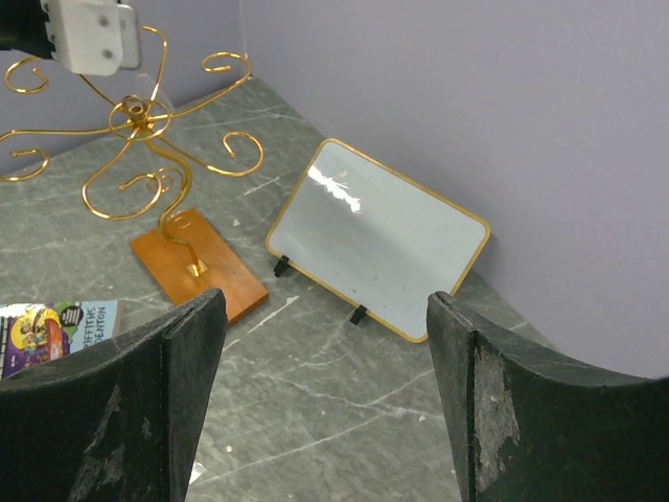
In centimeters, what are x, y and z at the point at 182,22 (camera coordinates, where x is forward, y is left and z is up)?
(78.3, 30.8, 43.4)

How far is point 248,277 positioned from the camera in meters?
0.647

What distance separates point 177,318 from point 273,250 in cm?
56.5

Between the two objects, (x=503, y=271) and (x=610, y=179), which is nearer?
(x=610, y=179)

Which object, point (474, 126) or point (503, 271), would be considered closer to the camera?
point (474, 126)

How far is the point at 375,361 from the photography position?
619mm

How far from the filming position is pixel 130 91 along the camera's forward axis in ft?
2.637

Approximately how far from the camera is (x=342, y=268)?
0.646m

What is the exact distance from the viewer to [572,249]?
1.813ft

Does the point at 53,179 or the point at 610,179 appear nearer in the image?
the point at 610,179

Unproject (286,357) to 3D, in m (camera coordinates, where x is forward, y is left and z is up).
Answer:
(0.606, 0.082, -0.161)

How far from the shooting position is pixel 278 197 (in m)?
0.765

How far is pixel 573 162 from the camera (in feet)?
1.608

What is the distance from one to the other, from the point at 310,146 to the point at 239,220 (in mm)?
229

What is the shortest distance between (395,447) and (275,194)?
470mm

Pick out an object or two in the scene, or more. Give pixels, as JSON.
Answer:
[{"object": "wine glass rack", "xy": [139, 117]}]

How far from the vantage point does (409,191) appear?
0.632m

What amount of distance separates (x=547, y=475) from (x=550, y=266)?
0.588 meters
